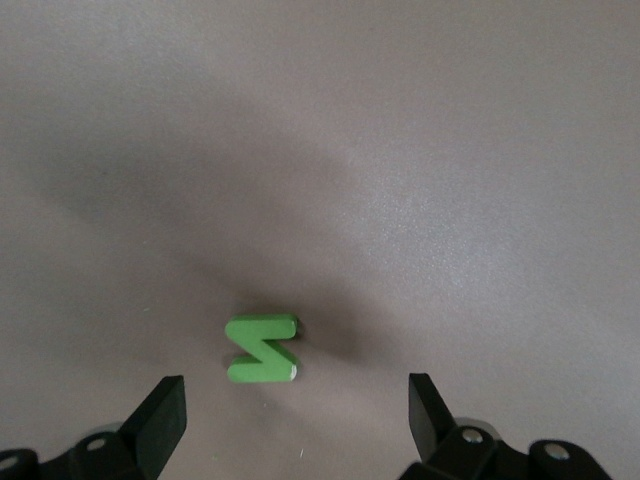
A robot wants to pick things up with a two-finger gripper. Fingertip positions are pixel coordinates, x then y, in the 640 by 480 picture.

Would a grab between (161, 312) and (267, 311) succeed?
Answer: No

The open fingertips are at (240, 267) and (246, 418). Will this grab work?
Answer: Yes

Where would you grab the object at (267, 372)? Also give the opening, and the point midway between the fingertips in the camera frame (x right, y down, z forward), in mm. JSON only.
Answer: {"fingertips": [[206, 345], [320, 343]], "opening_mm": 53, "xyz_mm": [-27, 48, 179]}

